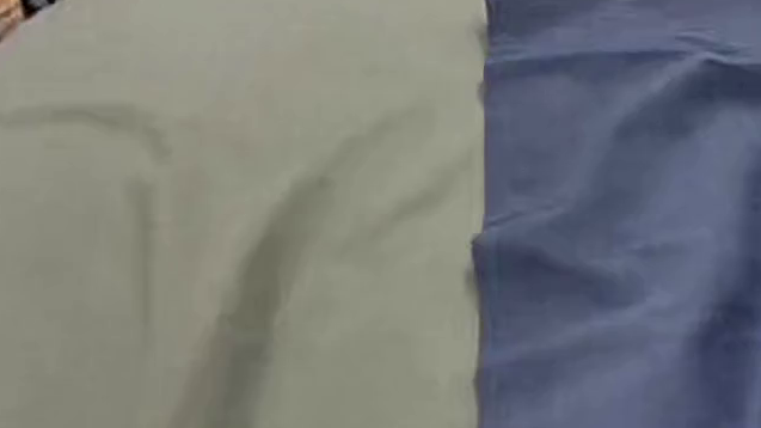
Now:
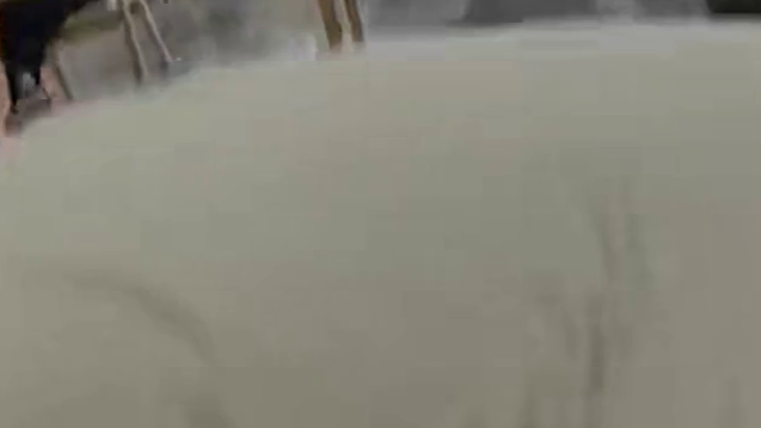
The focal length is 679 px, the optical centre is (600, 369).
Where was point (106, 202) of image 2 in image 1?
[102, 49]
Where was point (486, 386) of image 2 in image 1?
[481, 128]
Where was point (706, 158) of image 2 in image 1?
out of view
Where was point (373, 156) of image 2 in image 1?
out of view
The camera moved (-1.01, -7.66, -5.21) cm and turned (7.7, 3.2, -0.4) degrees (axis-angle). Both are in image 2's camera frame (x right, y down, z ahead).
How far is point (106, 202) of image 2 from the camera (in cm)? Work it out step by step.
Match in image 1: (102, 49)
Lens distortion: too large to triangulate
Estimated depth ≈ 55.3 cm
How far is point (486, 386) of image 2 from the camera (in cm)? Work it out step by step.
Match in image 1: (481, 128)
Lens distortion: too large to triangulate
Estimated depth ≈ 34.6 cm
